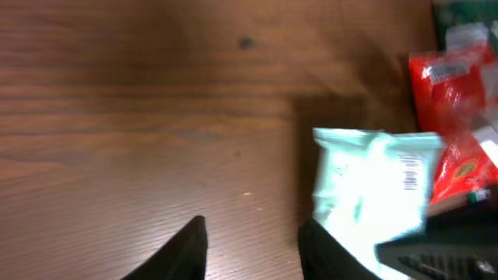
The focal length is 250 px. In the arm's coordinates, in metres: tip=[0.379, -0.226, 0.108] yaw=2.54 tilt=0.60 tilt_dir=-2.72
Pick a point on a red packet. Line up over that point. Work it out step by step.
Red packet: pixel (447, 117)
Going straight down, the gripper lands at: (200, 187)
Error right in the image ≈ 0.242 m
Error up in the image ≈ 0.068 m
Image right, in the arm's axes = (cos(yaw), sin(yaw)) = (cos(2.54), sin(2.54)) = (-0.824, 0.566)
Image up, in the arm's axes = (-sin(yaw), cos(yaw)) = (-0.566, -0.824)
Move = error right × image right + error up × image up = 0.242 × (-0.824, 0.566) + 0.068 × (-0.566, -0.824) = (-0.238, 0.081) m
Goal = tip + move = (0.379, -0.226) + (-0.238, 0.081) = (0.141, -0.145) m
Distance to move = √((-0.238)² + 0.081²) = 0.251 m
Lined up already (within 0.02 m)? 0.251 ≥ 0.02, so no
